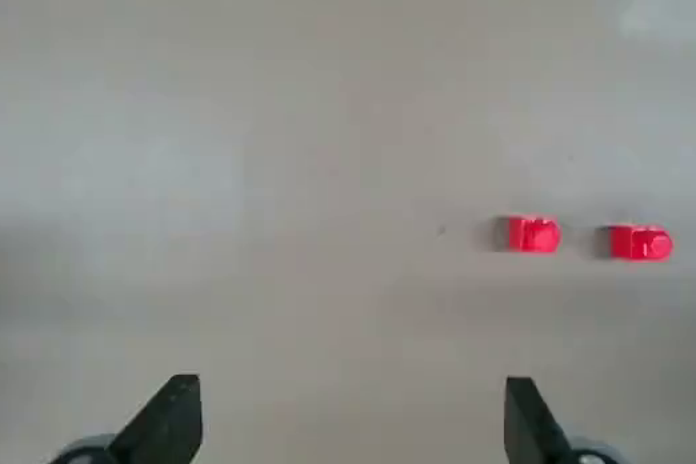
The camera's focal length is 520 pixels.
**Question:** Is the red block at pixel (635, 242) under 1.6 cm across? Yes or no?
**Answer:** No

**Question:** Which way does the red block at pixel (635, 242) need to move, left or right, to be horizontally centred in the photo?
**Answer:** Left

